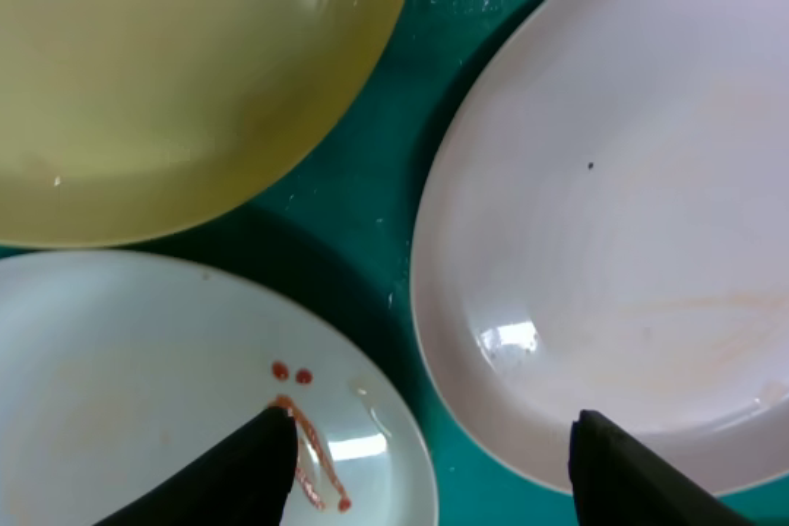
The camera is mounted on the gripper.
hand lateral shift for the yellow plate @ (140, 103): Left 0.08 meters.
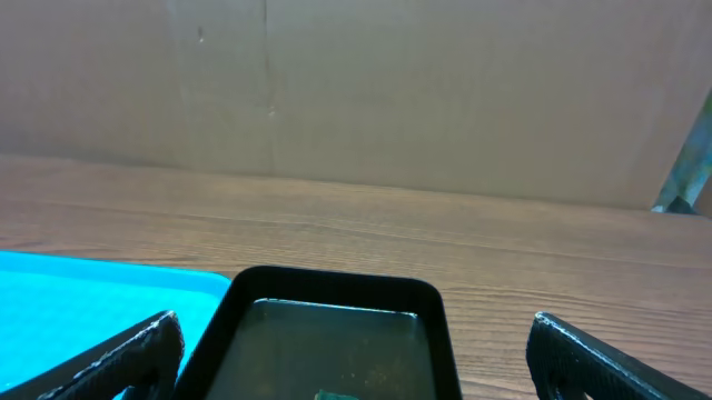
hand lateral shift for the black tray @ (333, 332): Left 0.02 meters.
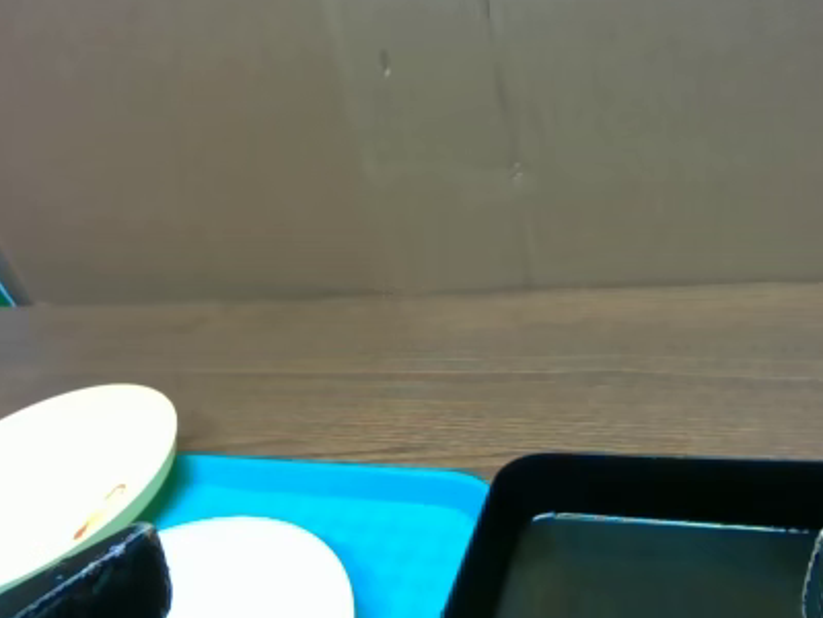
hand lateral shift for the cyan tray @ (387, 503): Left 0.06 meters.
